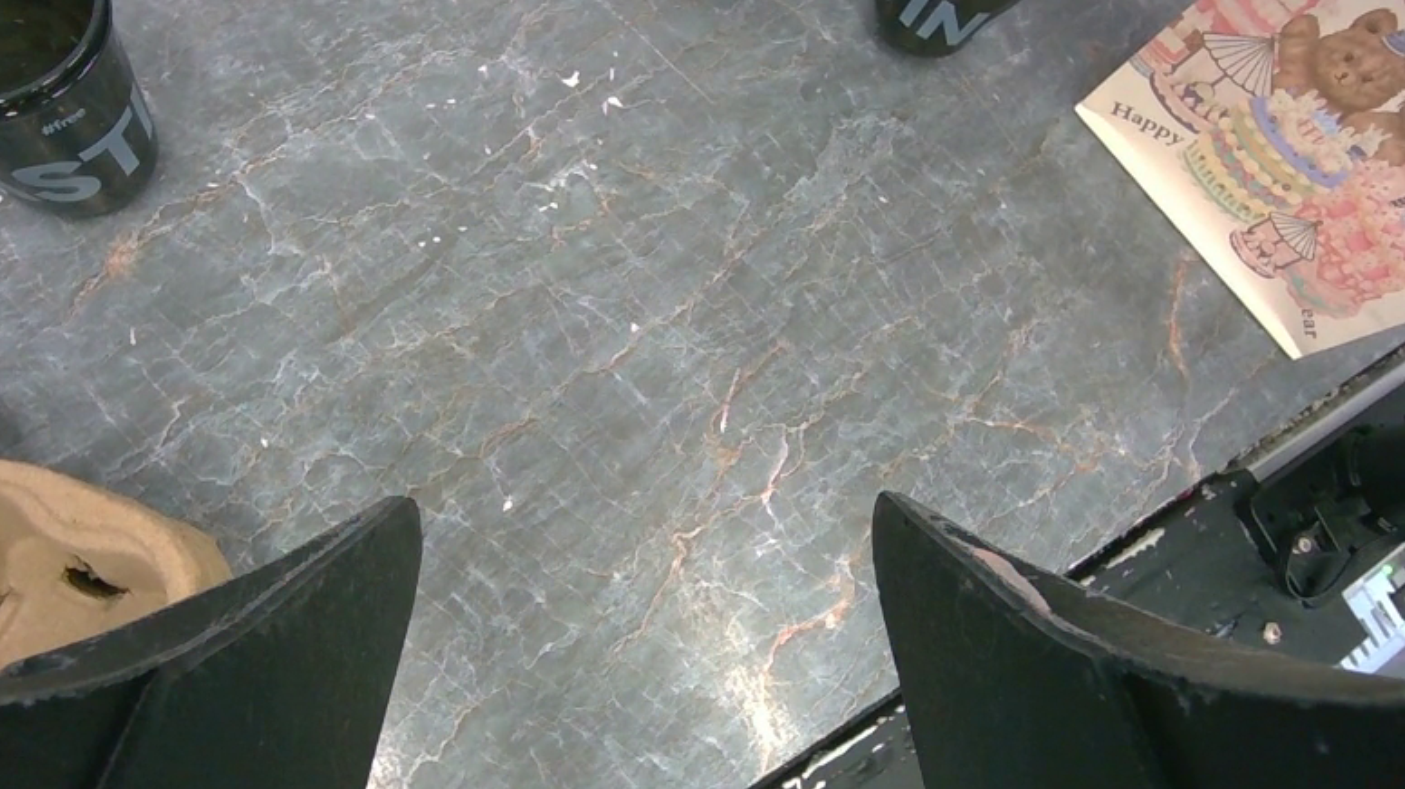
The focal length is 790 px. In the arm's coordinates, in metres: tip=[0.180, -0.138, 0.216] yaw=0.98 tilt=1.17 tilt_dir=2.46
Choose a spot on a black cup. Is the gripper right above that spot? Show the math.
Black cup: at (35, 104)
Where the gripper would land: (545, 586)
Error right in the picture ~ -0.185 m
Error up in the picture ~ 0.152 m
Picture right, in the arm's axes = (cos(yaw), sin(yaw)) = (cos(0.98), sin(0.98)) = (0.557, 0.830)
Picture up, in the arm's axes = (-sin(yaw), cos(yaw)) = (-0.830, 0.557)
Move = error right * picture right + error up * picture up = -0.185 * (0.557, 0.830) + 0.152 * (-0.830, 0.557) = (-0.229, -0.069) m
Goal = tip + move = (0.180, -0.138) + (-0.229, -0.069) = (-0.049, -0.207) m
Length of the move = sqrt((-0.229)**2 + (-0.069)**2) = 0.239 m
Lined up (within 0.02 m)? 0.239 >= 0.02, so no
